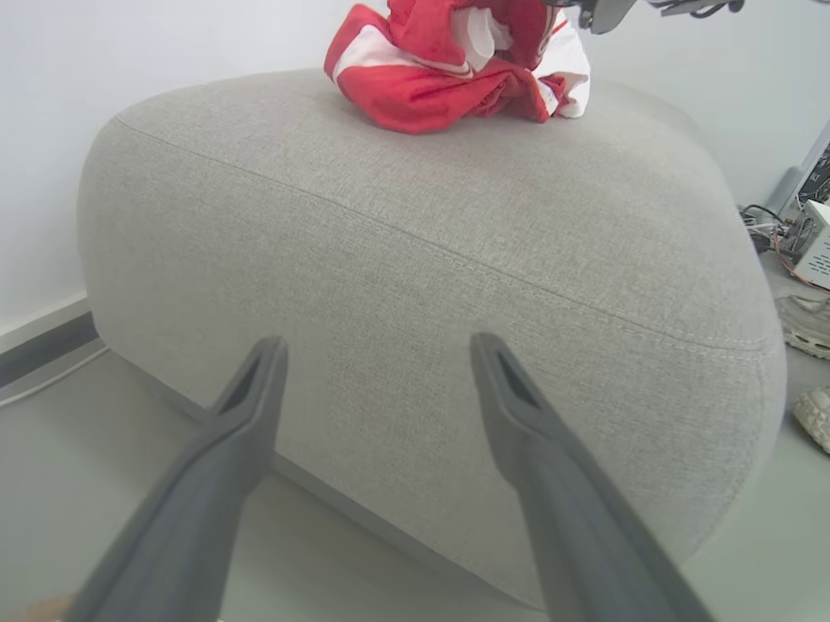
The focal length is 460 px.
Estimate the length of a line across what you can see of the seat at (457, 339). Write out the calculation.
Physical size ≈ 54.1 cm
Opposite edges: (94, 318), (786, 359)
Size in pixels = √((786 - 94)² + (359 - 318)²) = 693 px
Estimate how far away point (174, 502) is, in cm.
6.5
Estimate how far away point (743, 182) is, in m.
1.325
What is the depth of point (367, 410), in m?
0.312
